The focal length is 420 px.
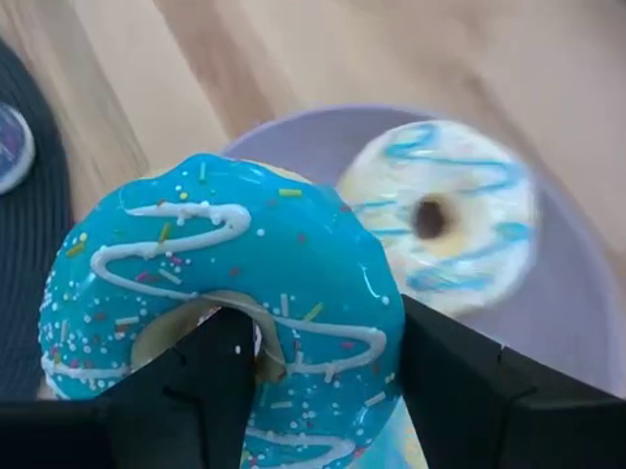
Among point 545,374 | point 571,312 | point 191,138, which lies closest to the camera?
point 545,374

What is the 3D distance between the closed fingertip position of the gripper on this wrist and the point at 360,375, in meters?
0.028

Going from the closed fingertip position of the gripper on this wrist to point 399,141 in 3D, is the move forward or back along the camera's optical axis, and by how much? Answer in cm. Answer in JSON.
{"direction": "forward", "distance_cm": 6.8}

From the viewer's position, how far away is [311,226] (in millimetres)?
79

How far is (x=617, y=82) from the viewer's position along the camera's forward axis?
228 mm

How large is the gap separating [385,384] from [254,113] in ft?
0.563

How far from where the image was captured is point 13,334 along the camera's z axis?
0.189m

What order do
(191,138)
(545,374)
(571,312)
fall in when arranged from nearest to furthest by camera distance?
(545,374)
(571,312)
(191,138)

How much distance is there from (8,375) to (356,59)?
234 mm

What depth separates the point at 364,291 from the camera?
0.081m

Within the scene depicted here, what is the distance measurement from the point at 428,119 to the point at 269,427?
0.519 feet

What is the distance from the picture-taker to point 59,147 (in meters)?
0.214

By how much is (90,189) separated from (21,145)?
40mm

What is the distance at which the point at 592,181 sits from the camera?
21.4 centimetres

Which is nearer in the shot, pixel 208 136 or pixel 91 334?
pixel 91 334

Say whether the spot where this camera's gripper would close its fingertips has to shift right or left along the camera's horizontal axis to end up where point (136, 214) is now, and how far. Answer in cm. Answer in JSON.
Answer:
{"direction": "left", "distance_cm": 3.6}

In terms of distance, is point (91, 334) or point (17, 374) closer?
point (91, 334)

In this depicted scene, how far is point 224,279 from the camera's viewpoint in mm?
78

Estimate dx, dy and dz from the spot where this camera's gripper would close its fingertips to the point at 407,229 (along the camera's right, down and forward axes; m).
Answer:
(0.034, -0.021, 0.060)

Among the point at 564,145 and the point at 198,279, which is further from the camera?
the point at 564,145

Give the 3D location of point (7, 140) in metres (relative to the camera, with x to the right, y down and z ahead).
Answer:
(-0.154, -0.048, 0.203)

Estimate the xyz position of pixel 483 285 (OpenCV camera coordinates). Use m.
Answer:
(0.064, 0.020, 0.166)

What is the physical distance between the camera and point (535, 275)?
0.188m

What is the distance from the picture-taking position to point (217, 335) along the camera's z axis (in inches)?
3.14

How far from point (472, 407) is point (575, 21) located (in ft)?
0.815

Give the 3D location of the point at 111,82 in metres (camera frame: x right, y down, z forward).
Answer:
(-0.112, -0.084, 0.228)

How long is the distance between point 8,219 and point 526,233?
0.781 ft
